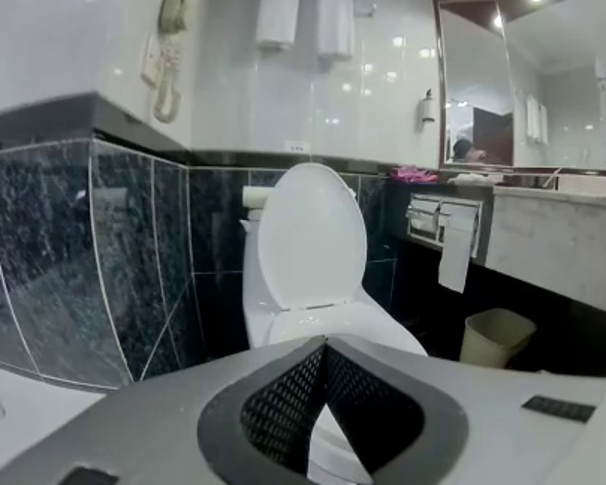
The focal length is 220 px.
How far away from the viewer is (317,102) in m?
0.815

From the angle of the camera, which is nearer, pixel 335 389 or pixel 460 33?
pixel 335 389

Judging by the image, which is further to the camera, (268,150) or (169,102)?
(268,150)

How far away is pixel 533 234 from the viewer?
0.376 meters

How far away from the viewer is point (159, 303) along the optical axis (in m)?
0.500

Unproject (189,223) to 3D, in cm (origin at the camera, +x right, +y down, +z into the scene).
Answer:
(-43.2, -6.6, 82.2)

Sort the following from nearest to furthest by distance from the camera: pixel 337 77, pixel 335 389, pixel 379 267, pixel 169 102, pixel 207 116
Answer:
pixel 335 389
pixel 169 102
pixel 207 116
pixel 337 77
pixel 379 267

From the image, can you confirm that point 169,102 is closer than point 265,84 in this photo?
Yes

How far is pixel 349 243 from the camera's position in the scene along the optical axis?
0.744m

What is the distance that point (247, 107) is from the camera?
0.761 m

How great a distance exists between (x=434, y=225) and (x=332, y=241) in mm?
362

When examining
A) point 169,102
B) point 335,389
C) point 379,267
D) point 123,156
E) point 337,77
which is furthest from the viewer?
point 379,267

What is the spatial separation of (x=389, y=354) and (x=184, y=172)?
84.0cm

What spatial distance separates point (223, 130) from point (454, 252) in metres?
0.900

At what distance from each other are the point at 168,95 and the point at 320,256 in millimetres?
592

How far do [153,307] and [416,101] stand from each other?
130.6 centimetres

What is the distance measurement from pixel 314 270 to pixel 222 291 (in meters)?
0.439

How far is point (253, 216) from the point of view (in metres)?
0.754

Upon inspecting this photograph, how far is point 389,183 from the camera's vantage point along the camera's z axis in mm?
939

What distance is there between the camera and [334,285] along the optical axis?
0.728 meters

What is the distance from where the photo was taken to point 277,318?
0.630m

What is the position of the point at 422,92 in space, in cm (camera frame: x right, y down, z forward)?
(59.4, -76.0, 90.2)

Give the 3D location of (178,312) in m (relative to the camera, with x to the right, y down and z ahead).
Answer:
(-0.382, 0.216, 0.651)
